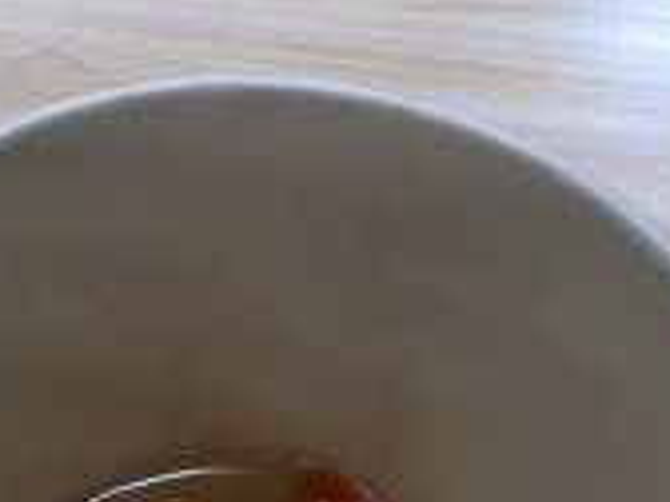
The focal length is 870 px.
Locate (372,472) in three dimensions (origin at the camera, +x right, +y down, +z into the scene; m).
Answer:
(0.005, 0.032, 0.128)

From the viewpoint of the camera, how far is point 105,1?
10.29 inches

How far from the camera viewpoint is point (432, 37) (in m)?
0.258

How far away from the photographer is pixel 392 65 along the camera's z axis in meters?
0.247

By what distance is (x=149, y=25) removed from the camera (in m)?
0.253

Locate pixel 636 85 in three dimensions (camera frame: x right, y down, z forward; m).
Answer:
(0.076, -0.042, 0.248)

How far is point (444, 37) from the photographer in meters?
0.259

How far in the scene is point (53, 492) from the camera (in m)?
0.112

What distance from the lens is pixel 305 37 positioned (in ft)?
0.833

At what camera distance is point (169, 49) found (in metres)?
0.244

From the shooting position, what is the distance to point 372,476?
12.8 centimetres
